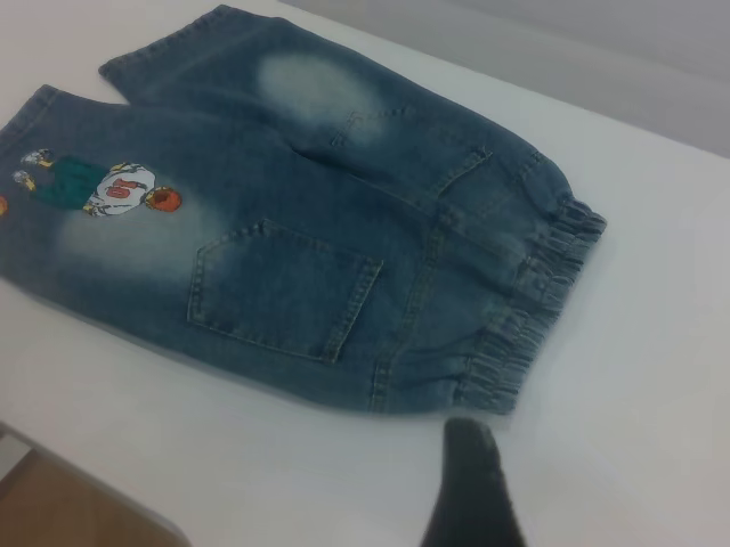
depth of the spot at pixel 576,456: 19.0 inches.
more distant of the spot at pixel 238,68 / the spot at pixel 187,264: The spot at pixel 238,68.
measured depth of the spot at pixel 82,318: 20.4 inches.
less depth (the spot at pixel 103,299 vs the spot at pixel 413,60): The spot at pixel 103,299.
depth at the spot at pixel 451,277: 21.5 inches.
